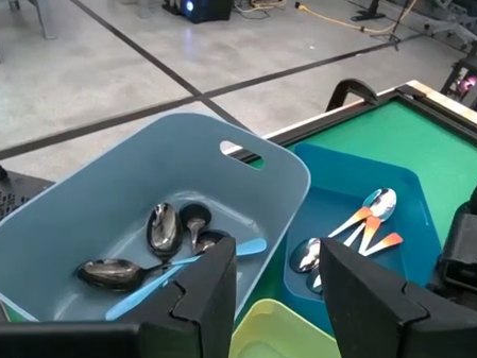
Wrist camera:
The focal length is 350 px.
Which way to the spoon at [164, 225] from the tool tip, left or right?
Left.
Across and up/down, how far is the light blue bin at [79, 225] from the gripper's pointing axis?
Left: 16.8 cm; down: 8.3 cm.
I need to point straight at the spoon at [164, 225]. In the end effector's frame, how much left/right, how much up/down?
Left: 10.6 cm; down: 11.4 cm.
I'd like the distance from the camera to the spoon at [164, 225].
Roughly 39.4 cm.
